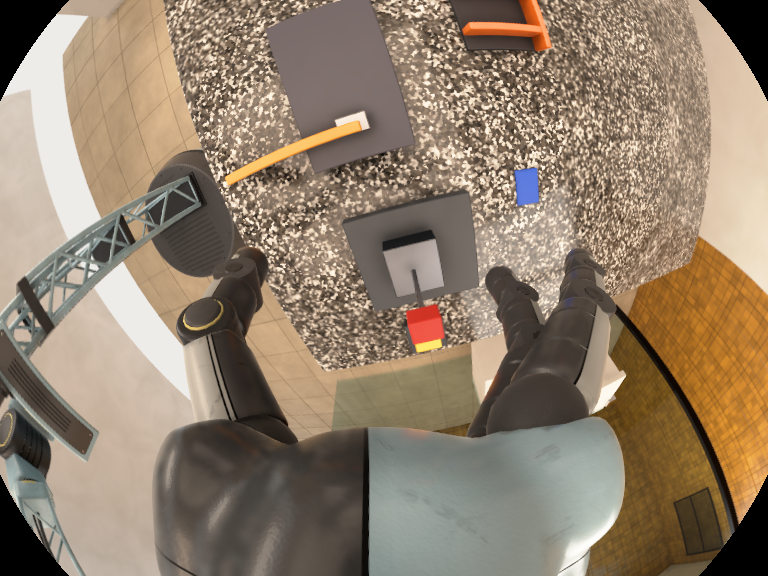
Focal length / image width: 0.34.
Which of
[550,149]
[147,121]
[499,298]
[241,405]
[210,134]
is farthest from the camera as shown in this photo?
[147,121]

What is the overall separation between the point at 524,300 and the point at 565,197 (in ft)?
0.96

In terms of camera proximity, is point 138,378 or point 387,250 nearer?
point 387,250

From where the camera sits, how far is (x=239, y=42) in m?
0.17

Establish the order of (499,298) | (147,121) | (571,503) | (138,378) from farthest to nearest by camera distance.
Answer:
1. (138,378)
2. (147,121)
3. (499,298)
4. (571,503)

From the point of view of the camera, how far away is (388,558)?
0.59 inches

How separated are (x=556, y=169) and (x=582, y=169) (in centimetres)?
5.2

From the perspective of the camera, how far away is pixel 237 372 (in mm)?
71

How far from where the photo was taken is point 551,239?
1.098 ft

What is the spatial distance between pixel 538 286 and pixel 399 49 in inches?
15.93

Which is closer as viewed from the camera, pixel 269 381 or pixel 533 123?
pixel 533 123

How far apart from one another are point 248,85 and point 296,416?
2.69 m

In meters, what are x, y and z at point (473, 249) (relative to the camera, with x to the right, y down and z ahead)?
(0.119, -0.051, 0.325)

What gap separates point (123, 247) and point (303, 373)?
1.59m

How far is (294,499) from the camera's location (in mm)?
21

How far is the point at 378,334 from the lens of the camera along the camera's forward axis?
0.43 metres

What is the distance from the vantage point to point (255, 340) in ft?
5.40

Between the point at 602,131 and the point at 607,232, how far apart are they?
17.7 centimetres

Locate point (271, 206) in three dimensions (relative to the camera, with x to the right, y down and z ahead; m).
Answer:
(-0.147, -0.106, 0.302)

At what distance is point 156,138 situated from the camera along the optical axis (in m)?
0.83

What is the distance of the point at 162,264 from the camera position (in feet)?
4.16

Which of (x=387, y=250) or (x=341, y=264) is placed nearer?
(x=387, y=250)

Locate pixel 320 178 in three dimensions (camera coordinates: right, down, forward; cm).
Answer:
(-7.7, -13.2, 28.6)
